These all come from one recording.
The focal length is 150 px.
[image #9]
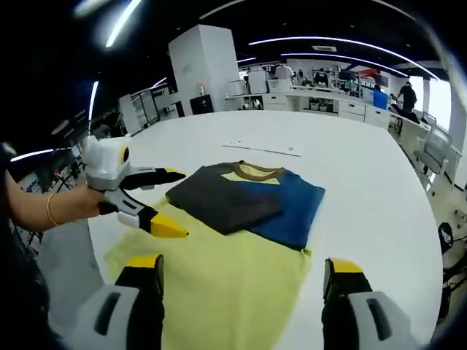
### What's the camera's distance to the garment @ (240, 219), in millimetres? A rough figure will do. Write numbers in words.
Two hundred seventy-six millimetres.

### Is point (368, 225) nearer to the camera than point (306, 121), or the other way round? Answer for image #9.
Point (368, 225).

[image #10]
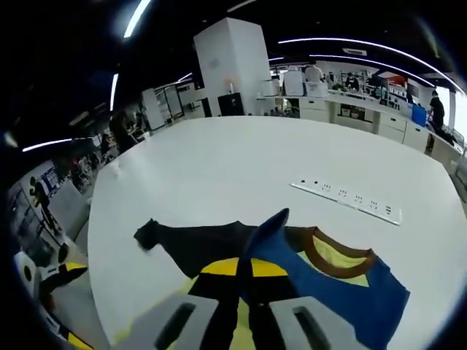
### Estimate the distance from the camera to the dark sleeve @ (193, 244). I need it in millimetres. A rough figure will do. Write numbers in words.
Two hundred seventy millimetres.

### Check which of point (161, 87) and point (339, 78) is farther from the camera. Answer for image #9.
Point (161, 87).

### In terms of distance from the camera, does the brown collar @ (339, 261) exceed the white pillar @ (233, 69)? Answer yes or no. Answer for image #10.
No.

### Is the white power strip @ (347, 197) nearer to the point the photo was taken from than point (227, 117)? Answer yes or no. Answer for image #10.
Yes.

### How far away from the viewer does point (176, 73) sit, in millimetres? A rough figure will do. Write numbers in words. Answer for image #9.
Two thousand three hundred eighty millimetres.

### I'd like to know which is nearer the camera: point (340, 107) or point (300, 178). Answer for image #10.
Point (300, 178).

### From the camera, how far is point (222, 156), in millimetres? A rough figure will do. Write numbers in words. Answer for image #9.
Four hundred ninety-seven millimetres.

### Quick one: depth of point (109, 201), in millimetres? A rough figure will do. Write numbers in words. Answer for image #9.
One hundred thirty-nine millimetres.

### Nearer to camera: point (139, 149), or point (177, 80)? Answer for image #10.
Point (139, 149).

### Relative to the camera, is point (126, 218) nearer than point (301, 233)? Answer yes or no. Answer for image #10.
No.

